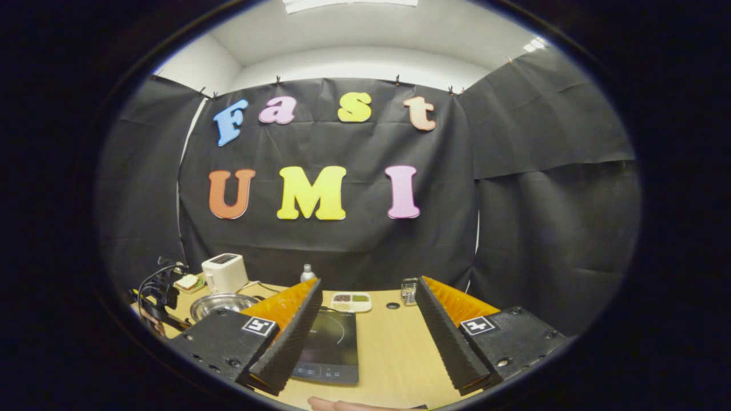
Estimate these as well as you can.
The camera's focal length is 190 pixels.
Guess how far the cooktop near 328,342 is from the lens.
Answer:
0.354 m
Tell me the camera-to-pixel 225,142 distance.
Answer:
0.832 m
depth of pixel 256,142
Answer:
0.867 m
